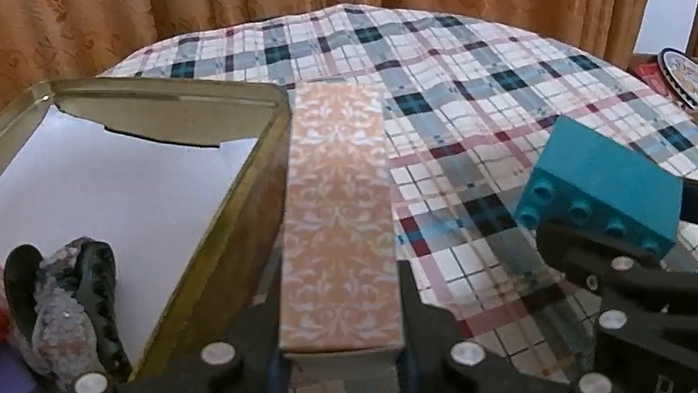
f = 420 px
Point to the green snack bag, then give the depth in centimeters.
No green snack bag in this image
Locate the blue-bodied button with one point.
No blue-bodied button in view
At which pixel can you see a narrow patterned box, and how far away, in centimeters?
(340, 219), 9.6 centimetres
